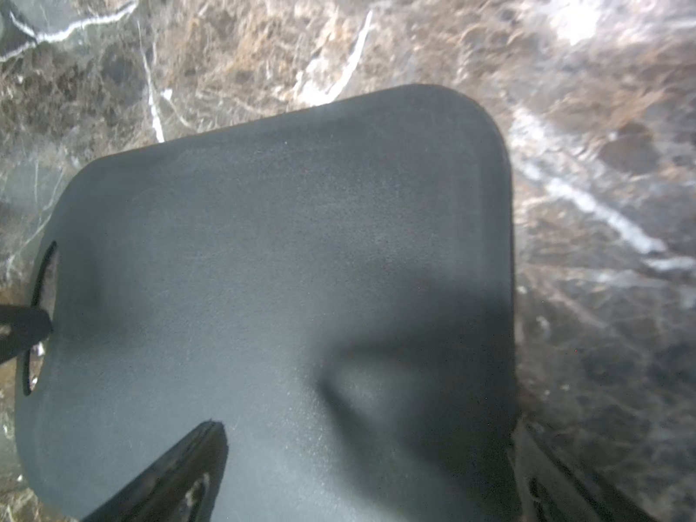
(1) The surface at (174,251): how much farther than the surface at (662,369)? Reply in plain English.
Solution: Approximately 0.078 m.
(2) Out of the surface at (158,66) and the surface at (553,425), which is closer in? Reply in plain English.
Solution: The surface at (553,425) is in front.
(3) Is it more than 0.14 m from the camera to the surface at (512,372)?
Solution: No.
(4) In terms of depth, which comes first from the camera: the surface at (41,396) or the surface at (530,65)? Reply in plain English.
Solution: It's the surface at (530,65).
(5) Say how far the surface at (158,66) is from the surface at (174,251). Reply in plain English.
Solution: I'd say 0.124 m.
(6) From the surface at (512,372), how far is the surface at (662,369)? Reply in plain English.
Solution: Just about 0.039 m.
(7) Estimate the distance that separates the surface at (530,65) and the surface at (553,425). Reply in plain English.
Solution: approx 0.113 m
